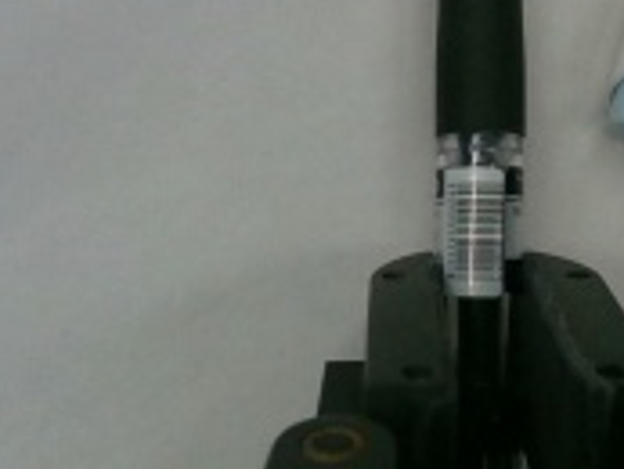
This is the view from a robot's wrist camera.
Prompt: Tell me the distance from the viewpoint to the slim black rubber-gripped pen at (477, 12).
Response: 85 mm.

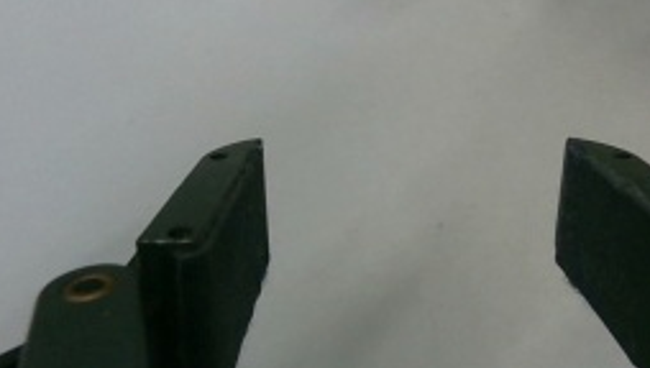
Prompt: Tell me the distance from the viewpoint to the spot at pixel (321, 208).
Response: 163 mm.

